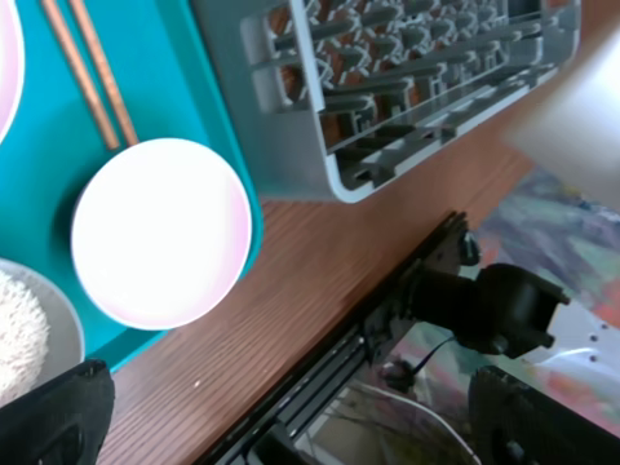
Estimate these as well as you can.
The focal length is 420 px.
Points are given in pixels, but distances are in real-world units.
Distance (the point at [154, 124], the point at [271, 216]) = 13.1 cm
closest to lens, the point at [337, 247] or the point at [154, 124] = the point at [154, 124]
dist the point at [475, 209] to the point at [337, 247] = 30.5 cm
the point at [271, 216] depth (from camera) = 37.7 cm
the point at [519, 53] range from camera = 59.0 cm
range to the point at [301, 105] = 27.2 cm
